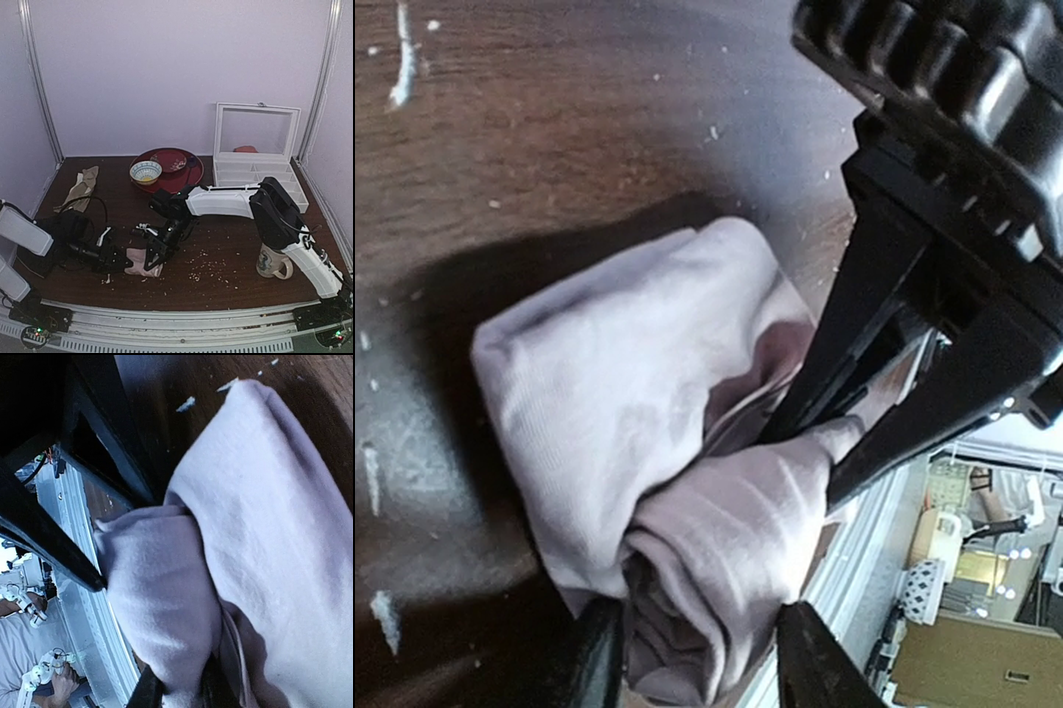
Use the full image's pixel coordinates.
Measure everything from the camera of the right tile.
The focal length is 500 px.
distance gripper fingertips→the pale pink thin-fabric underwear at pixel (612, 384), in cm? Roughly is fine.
The fingertips are 5 cm from the pale pink thin-fabric underwear at pixel (612, 384).
